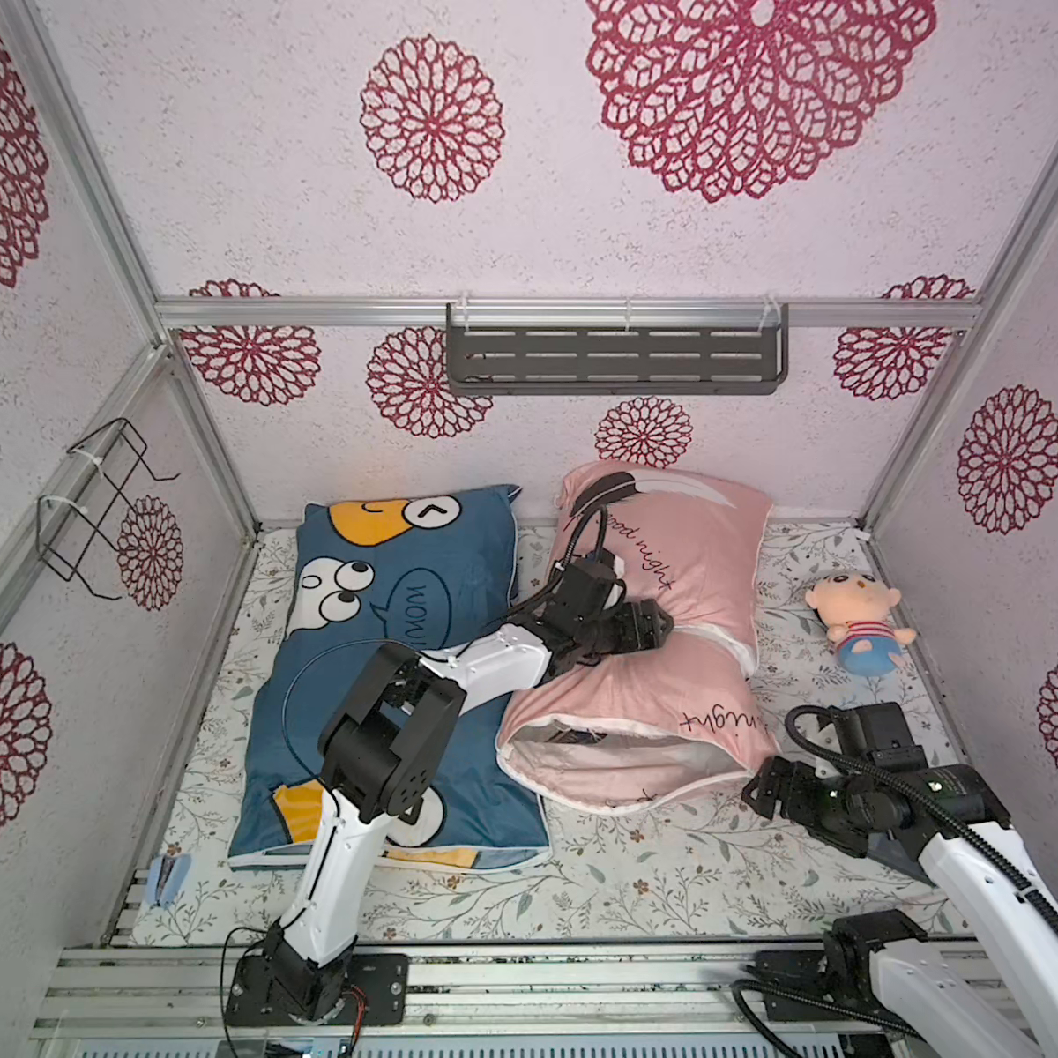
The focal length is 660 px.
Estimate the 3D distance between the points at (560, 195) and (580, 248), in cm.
7.2
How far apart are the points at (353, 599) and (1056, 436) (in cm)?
100.1
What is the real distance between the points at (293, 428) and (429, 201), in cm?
45.2
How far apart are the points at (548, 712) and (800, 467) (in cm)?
70.2
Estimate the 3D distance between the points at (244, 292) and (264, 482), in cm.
36.7
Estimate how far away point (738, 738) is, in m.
0.789
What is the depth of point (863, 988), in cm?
66.1
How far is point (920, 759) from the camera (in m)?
0.612
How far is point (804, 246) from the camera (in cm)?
89.5
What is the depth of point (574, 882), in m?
0.833
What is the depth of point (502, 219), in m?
0.864
